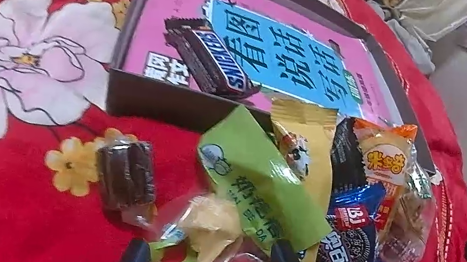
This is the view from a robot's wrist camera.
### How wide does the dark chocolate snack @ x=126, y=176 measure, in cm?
It measures about 2.4cm.

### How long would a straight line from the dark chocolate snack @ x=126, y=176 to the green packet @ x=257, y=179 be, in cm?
About 5.8cm.

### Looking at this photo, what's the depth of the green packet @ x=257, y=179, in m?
Close to 0.130m.

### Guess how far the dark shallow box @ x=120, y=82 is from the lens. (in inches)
Maybe 5.2in.

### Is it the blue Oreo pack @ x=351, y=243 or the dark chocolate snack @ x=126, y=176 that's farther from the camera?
The blue Oreo pack, by depth.

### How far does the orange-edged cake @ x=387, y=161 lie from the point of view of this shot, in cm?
It's roughly 15.2cm from the lens.

